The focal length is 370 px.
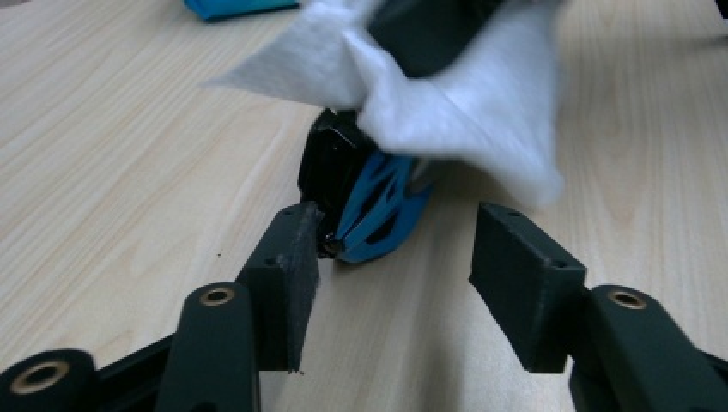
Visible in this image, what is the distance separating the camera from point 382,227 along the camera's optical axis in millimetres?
130

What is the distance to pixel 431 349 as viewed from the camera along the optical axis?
0.409 ft

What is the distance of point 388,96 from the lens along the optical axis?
7.8 cm

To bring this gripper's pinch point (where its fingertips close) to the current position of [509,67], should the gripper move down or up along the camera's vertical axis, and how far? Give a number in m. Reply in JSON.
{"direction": "up", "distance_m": 0.043}

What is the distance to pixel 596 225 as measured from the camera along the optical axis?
0.489ft

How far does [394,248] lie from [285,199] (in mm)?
54

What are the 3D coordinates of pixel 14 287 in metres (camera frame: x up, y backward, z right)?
(-0.032, -0.146, -0.138)

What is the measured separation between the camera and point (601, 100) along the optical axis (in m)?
0.193

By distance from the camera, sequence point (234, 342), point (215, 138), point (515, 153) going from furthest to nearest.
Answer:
1. point (215, 138)
2. point (515, 153)
3. point (234, 342)

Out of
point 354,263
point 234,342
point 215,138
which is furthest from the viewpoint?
point 215,138

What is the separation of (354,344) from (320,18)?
10.0 cm

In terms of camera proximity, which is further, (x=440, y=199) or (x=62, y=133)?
(x=62, y=133)

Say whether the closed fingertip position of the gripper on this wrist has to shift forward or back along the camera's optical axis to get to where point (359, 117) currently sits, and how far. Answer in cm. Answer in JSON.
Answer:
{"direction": "back", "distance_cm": 3.1}

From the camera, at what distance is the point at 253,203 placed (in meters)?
0.165

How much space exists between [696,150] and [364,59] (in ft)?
0.584

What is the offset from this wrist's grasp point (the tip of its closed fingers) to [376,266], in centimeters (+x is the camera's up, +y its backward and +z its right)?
(-1.6, -3.0, -0.5)

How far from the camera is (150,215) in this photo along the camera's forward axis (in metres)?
0.164

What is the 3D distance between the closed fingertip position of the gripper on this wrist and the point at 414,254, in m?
0.036

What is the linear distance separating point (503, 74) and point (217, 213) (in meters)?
0.127

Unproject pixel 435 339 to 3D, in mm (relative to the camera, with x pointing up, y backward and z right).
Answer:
(-45, -127, 24)

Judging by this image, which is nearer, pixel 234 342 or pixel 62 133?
pixel 234 342

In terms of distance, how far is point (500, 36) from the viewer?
0.097 metres

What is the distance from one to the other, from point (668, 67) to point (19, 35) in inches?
16.56

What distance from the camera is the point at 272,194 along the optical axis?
16.7 centimetres

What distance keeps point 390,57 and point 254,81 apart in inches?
1.25

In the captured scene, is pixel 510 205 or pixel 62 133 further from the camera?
pixel 62 133

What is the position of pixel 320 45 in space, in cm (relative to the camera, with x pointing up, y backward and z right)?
(3.5, -8.1, -1.0)
